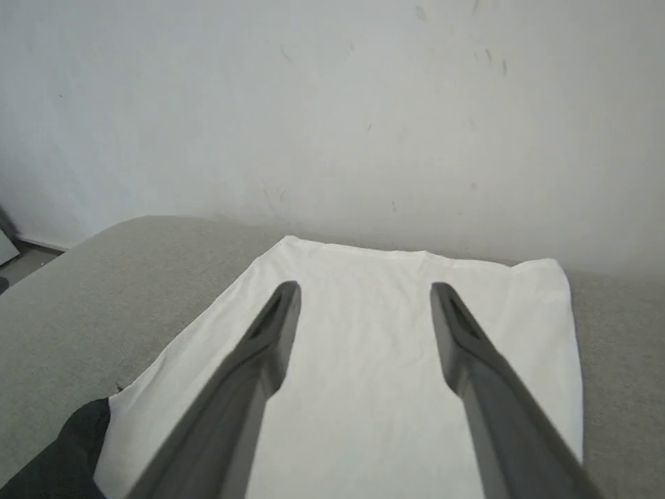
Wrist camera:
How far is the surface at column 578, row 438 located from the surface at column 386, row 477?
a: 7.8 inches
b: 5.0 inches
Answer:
b
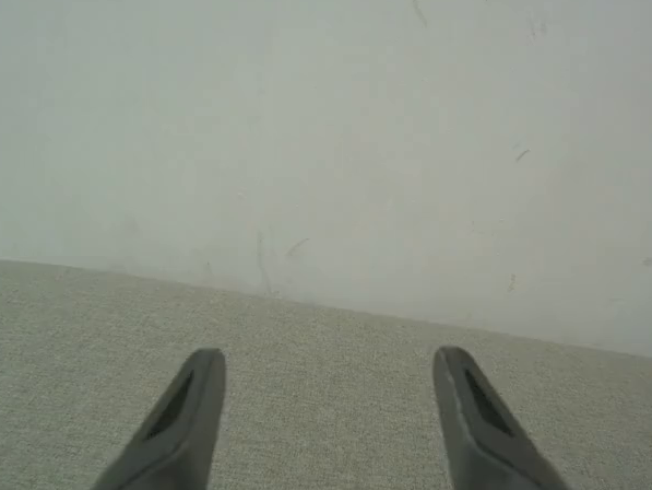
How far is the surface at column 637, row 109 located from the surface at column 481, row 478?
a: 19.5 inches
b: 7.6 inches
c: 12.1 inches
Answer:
a
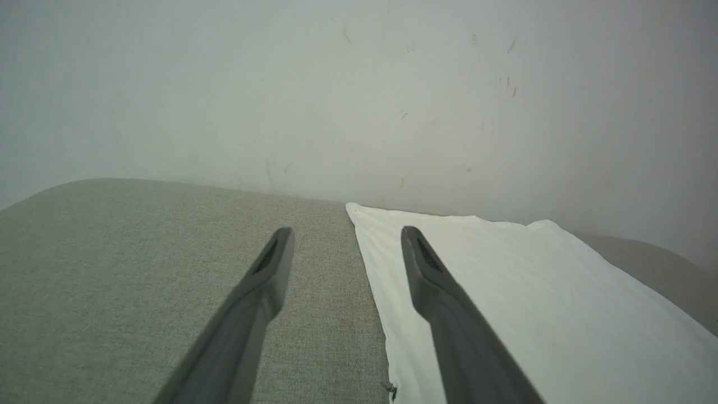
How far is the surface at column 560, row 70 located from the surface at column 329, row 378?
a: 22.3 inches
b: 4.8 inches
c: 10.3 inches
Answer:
a
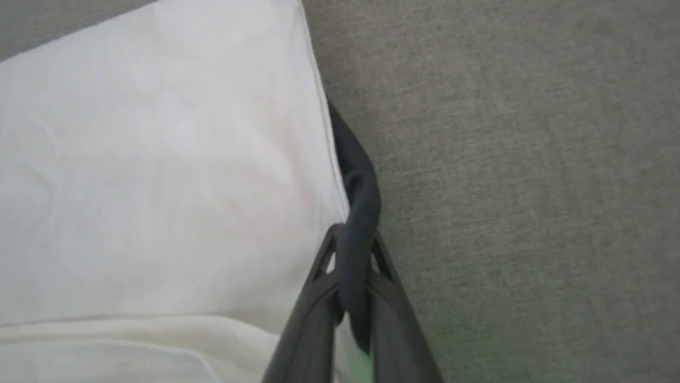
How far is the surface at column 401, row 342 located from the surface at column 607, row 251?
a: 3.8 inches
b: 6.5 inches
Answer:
a
